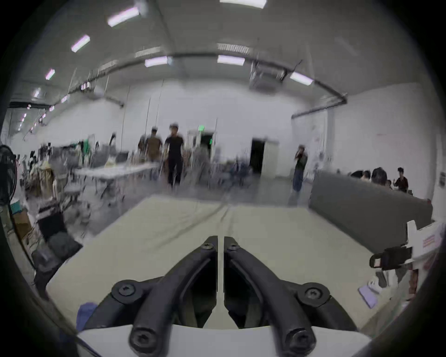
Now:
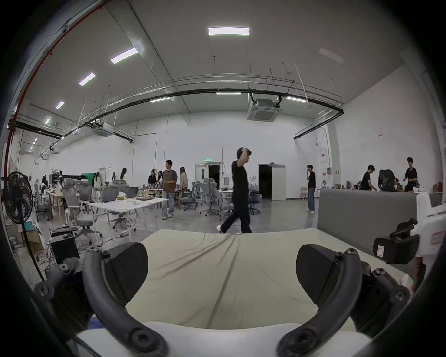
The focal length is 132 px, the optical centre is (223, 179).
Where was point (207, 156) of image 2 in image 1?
[201, 124]
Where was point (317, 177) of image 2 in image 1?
[309, 160]
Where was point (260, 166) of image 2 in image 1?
[253, 140]
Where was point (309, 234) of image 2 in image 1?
[301, 213]
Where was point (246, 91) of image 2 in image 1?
[250, 59]
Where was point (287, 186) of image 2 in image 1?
[278, 164]
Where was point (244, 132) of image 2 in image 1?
[241, 103]
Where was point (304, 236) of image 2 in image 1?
[296, 213]
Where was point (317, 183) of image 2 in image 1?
[308, 165]
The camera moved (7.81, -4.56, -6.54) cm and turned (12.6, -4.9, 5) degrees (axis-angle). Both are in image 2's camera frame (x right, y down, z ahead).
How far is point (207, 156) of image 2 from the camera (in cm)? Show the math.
Match in image 1: (201, 124)
Lens distortion: small
Without the rotation = (201, 124) rotated by (-12.6, 4.9, -5) degrees = (210, 158)
Disparity in x = 210 - 207 = 3 px, too small to triangulate
Depth ≈ 722.0 cm
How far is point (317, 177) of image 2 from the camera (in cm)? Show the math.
Match in image 1: (309, 160)
Lens distortion: too large to triangulate
Depth ≈ 673.6 cm
